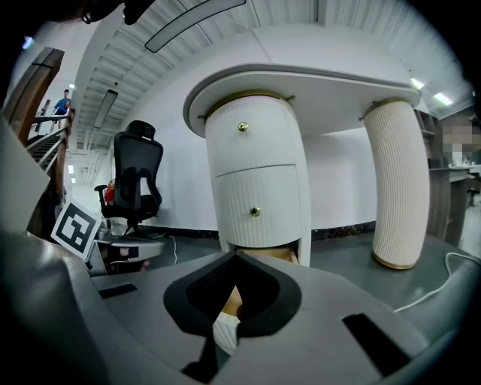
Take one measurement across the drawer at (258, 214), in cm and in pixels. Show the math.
Real size ≈ 21.1 cm
Edges: (253, 169), (263, 247)
Size in the image = √((263 - 253)² + (247 - 169)²) = 79 px
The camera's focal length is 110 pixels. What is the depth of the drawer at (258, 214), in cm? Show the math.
Distance = focal length × real size / size in the image = 110 × 21.1 / 79 = 29.4 cm
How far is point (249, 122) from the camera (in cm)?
27.7
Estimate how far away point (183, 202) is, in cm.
107.1
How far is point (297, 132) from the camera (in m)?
0.314
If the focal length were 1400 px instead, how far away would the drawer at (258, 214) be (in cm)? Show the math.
Distance = focal length × real size / size in the image = 1400 × 21.1 / 79 = 373.9 cm
